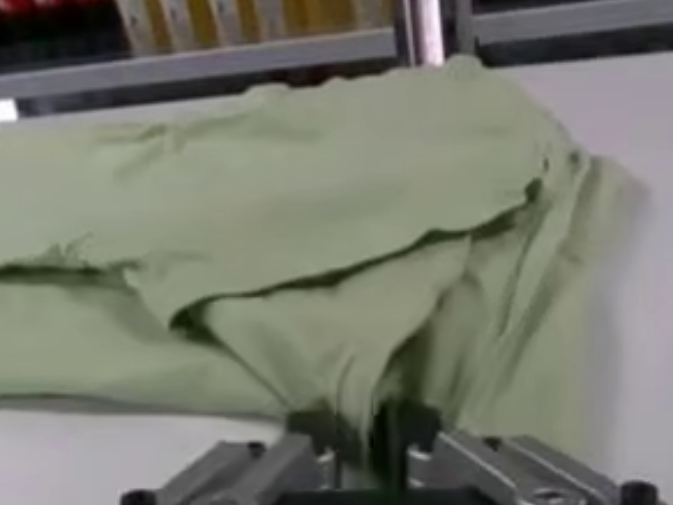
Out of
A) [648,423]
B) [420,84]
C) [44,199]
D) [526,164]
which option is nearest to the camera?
[648,423]

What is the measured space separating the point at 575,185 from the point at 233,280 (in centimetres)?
16.2

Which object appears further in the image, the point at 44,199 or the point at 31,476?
the point at 44,199

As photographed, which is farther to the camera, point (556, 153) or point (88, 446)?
point (556, 153)

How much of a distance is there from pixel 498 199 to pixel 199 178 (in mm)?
192

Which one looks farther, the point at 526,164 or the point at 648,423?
the point at 526,164

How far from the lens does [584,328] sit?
10.66 inches

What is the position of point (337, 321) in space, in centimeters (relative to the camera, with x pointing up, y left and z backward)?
(-2.6, 0.0, -28.6)

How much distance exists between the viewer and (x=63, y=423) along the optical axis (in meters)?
0.279

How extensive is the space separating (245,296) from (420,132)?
0.195 m

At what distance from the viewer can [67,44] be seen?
4.023 feet

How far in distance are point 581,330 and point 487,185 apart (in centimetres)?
11.2

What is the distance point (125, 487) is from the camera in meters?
0.245

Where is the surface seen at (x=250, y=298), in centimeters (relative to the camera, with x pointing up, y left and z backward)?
(-1.8, 3.5, -30.7)

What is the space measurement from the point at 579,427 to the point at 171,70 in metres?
1.043

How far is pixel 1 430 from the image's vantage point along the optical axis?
0.920ft

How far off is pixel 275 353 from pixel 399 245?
0.256 feet

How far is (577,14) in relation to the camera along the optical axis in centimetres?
100.2

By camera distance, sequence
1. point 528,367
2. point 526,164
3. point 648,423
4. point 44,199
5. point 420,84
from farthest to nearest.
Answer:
point 420,84 → point 44,199 → point 526,164 → point 528,367 → point 648,423

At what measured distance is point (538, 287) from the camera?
289 mm

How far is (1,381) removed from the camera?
299 mm

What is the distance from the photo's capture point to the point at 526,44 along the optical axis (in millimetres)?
1206

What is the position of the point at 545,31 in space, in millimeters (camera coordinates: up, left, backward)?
(297, -280, -1024)
